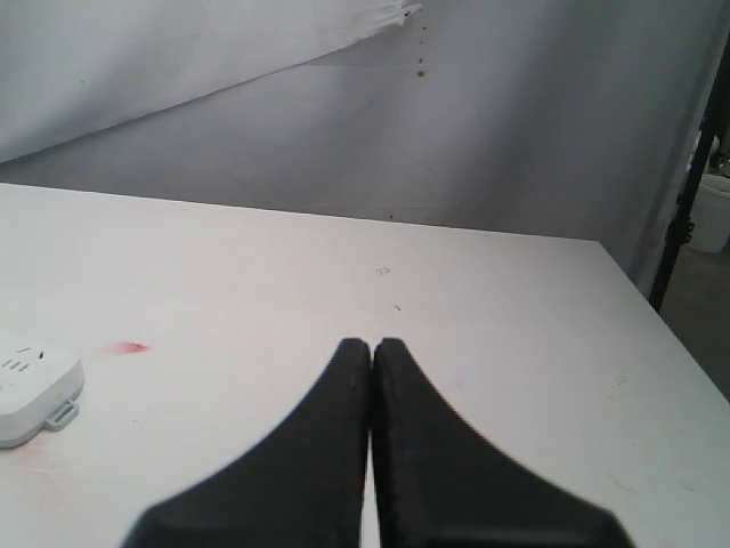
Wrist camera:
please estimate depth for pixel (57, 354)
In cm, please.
37 centimetres
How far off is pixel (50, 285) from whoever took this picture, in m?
0.48 metres
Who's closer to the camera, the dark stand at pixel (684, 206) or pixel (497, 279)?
pixel (497, 279)
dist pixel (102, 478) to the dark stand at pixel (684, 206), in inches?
35 inches
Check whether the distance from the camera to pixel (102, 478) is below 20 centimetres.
no
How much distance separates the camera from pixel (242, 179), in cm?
89 centimetres
